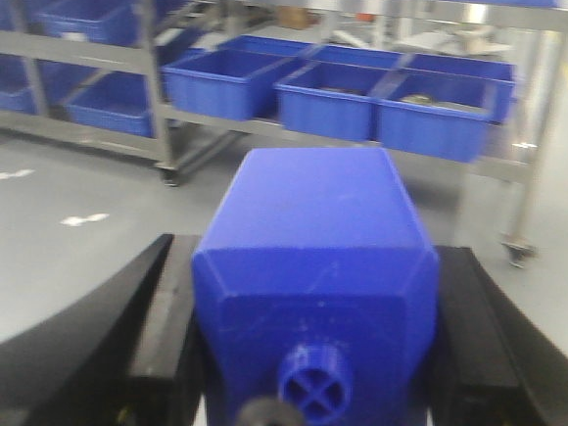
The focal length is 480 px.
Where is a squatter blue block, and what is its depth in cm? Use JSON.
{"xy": [313, 220], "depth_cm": 9.5}
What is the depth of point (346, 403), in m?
0.081
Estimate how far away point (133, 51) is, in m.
1.964
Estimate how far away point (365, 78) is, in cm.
195.7
